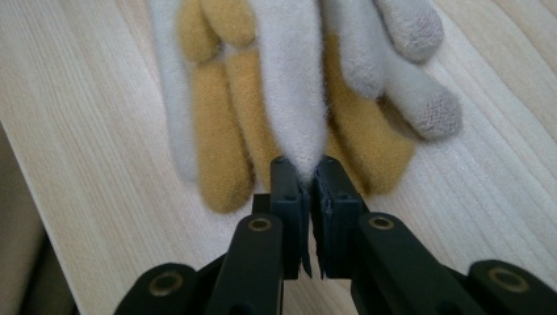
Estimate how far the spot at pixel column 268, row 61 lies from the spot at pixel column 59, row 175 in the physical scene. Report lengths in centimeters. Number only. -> 11.9
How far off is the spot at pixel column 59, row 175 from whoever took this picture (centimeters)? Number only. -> 13.7
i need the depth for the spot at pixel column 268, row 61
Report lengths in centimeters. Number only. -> 9.2
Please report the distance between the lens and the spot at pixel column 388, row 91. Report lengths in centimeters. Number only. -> 11.8
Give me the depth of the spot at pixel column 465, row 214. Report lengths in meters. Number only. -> 0.116
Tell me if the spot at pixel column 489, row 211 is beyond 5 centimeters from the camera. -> Yep.
